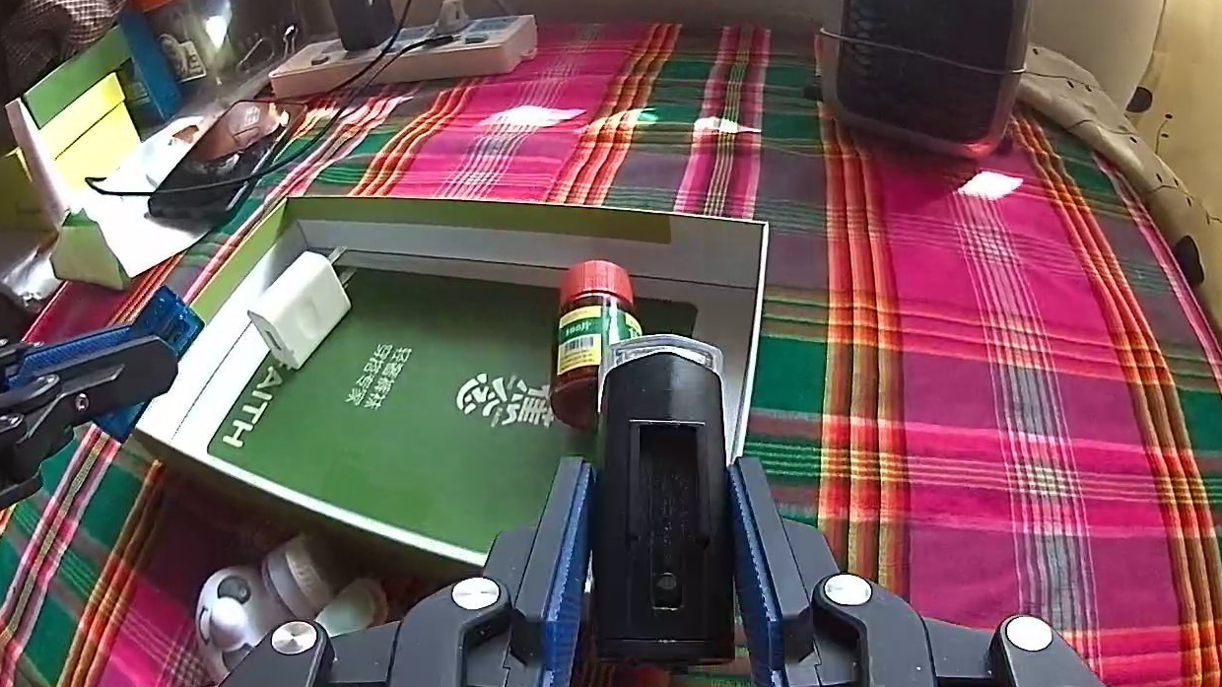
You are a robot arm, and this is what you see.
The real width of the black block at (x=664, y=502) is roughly 2.4 centimetres.
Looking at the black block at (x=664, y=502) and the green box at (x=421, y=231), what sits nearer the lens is the black block.
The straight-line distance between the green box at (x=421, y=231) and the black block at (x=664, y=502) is 20.9 centimetres.
